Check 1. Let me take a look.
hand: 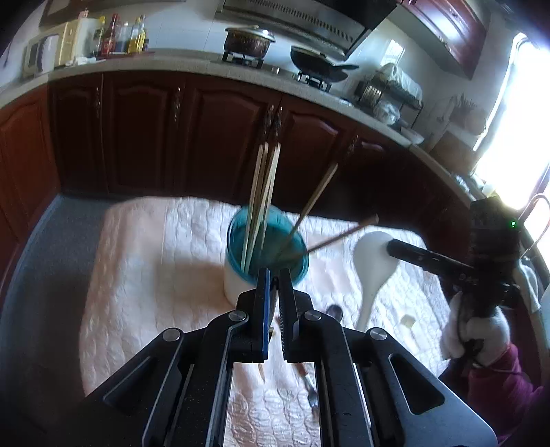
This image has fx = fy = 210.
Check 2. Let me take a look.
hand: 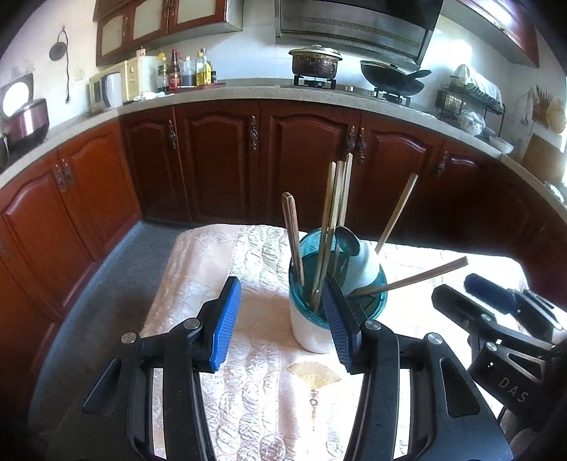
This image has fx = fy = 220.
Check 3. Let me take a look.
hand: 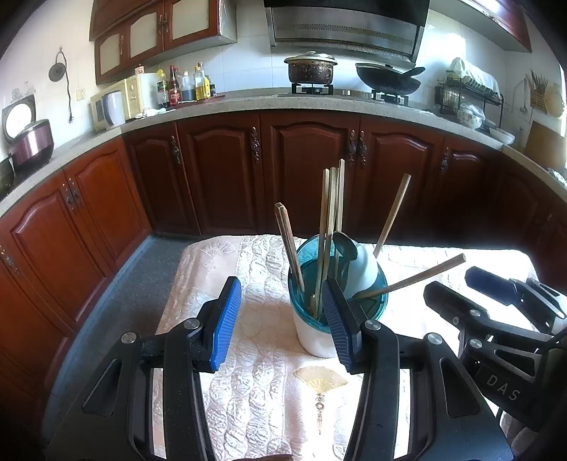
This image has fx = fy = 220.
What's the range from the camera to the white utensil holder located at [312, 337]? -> I'd say 0.233 metres.
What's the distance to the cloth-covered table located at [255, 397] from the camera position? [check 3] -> Maybe 0.223 metres.
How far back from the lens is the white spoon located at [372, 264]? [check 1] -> The camera is 0.203 metres from the white spoon located at [372, 264].
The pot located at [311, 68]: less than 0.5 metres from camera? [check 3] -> no
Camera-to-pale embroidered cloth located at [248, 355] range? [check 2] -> Its depth is about 0.267 metres.
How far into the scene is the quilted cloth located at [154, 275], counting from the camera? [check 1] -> Estimated at 0.296 metres.
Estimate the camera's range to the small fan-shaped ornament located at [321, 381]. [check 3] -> Maybe 0.242 metres.
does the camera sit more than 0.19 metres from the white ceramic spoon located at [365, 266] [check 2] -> yes
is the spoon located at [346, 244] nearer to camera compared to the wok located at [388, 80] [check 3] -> yes
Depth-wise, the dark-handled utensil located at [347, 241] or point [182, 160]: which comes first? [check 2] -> The dark-handled utensil located at [347, 241] is in front.
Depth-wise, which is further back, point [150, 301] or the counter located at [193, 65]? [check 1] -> The counter located at [193, 65], I'd say.
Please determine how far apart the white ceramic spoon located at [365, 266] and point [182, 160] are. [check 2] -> About 0.990 metres apart.
